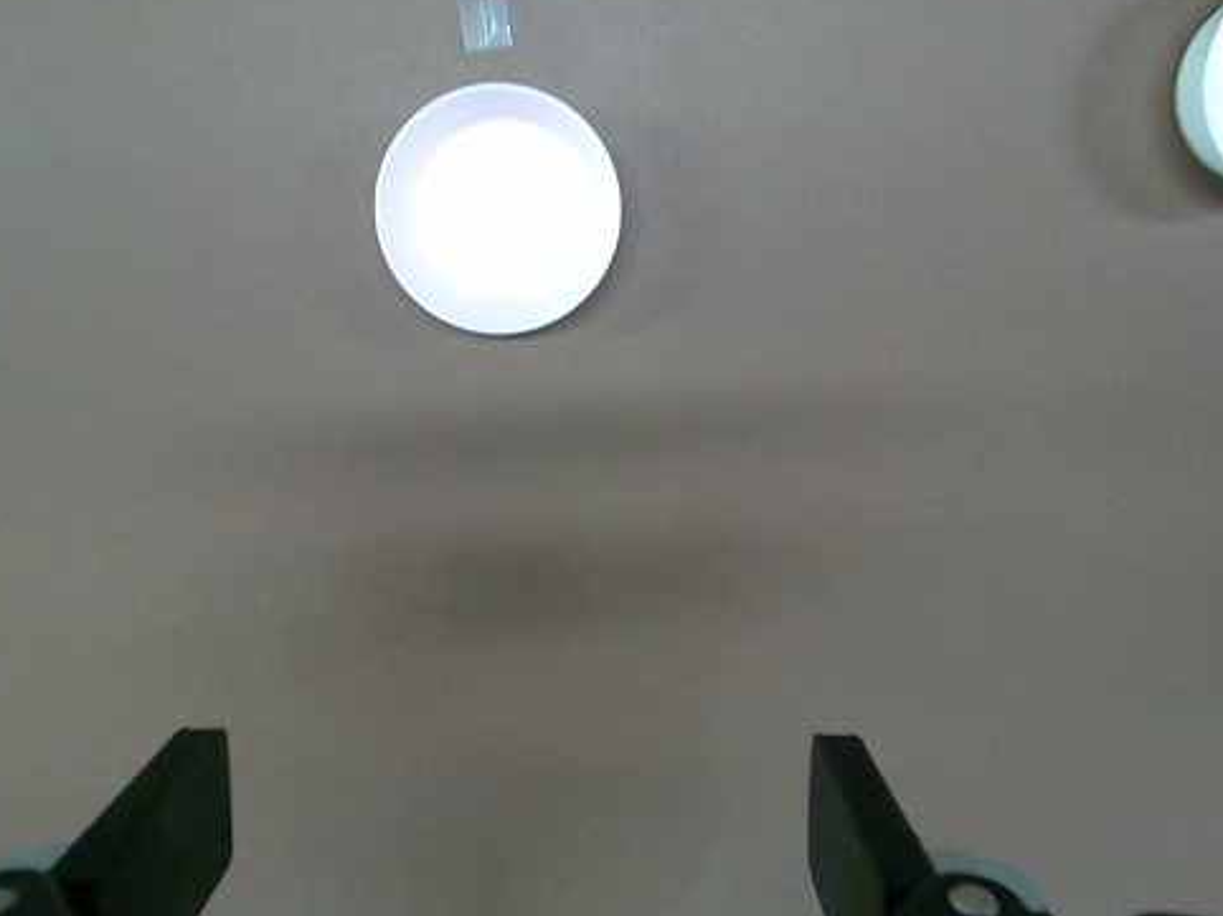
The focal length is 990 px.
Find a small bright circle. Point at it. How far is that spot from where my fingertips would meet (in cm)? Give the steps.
Where the fingertips would meet: at (524, 753), depth: about 16.4 cm
Small bright circle: at (496, 186), depth: about 51.3 cm
Ahead = object depth - fingertip depth = 51.3 - 16.4 = 34.9 cm
Right of the fingertips: about -3.7 cm
Down from the fingertips: about -16.4 cm
Distance = sqrt(ahead^2 + right^2 + down^2) = sqrt(34.9^2 + (-3.7)^2 + (-16.4)^2) = 38.7 cm
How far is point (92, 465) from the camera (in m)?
0.54
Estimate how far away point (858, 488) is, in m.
0.54
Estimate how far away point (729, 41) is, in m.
0.50
